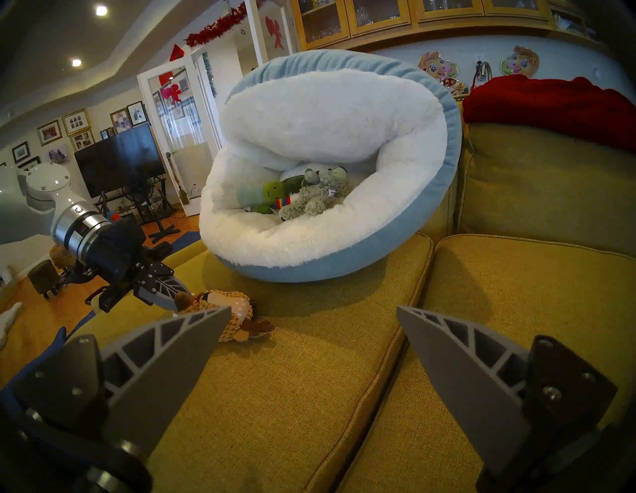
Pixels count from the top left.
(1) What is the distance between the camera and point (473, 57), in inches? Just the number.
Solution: 52.3
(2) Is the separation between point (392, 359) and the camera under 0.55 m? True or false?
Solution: true
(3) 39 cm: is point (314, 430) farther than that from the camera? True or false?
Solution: false
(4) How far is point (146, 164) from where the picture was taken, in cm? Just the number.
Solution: 352.0
